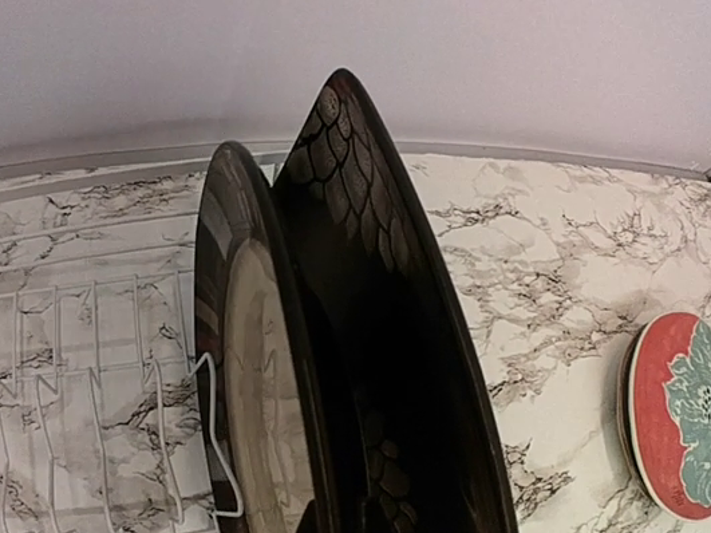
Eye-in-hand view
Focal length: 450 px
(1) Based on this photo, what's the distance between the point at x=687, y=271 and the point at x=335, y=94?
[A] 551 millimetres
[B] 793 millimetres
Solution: A
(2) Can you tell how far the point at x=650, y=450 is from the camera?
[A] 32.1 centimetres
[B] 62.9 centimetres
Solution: A
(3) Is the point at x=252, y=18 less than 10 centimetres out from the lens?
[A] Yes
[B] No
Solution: B
